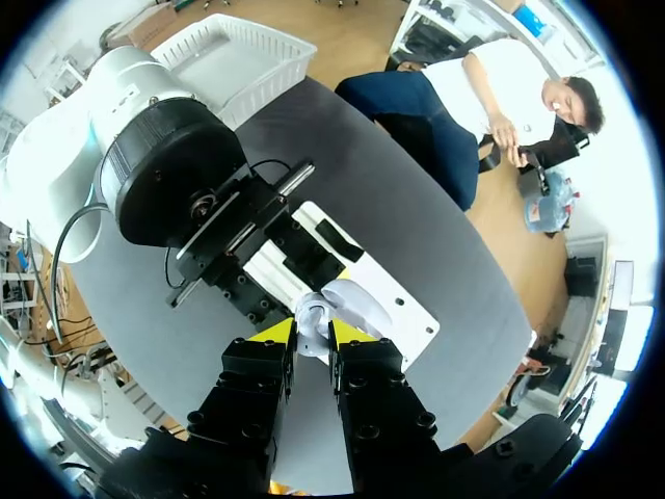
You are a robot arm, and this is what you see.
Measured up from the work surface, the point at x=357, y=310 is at 20.3 cm.
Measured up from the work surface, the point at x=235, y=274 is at 17.5 cm.
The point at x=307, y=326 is 19.5 cm above the work surface.
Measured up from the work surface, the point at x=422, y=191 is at 0.0 cm.
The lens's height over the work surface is 30.7 cm.
